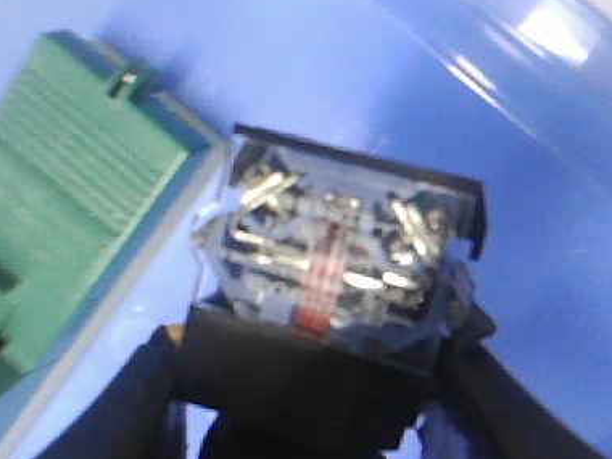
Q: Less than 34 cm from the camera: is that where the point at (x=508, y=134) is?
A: yes
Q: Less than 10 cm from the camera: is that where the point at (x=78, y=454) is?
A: yes
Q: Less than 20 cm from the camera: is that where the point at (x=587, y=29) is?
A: yes
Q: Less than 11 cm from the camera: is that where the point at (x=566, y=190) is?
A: no
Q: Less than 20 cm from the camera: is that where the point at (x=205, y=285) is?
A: yes
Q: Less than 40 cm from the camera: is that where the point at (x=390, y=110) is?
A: yes
